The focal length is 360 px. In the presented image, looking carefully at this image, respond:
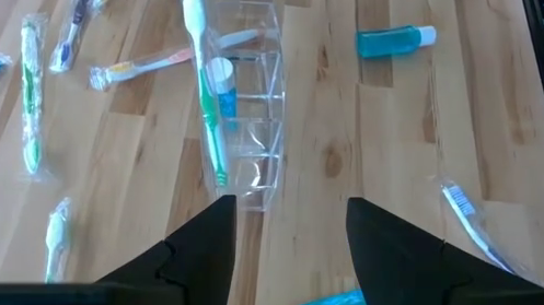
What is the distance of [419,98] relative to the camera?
0.408 m

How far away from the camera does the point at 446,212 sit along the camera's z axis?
35.8 centimetres

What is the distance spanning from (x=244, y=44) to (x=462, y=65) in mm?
262

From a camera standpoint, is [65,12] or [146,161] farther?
[65,12]

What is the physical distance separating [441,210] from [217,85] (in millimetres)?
253

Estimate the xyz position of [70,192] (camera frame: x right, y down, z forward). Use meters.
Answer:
(-0.190, 0.038, 0.326)

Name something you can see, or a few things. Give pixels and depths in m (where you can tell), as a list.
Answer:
- green-white toothbrush (205, 86)
- table (289, 242): 0.332 m

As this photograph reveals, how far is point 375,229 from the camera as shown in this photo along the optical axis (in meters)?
0.084

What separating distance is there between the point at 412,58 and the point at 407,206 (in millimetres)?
183

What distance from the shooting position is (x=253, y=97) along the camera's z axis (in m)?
0.386

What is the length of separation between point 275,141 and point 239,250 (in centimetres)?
11.6

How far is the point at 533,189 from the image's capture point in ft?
1.240

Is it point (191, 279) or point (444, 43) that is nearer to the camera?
point (191, 279)

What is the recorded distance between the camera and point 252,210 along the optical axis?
0.339 meters

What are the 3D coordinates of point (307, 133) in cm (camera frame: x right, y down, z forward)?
(3.6, -2.0, 37.6)

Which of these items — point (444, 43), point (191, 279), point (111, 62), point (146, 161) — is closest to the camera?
point (191, 279)

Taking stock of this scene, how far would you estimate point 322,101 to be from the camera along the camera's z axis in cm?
39.4

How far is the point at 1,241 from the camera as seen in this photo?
0.304 m
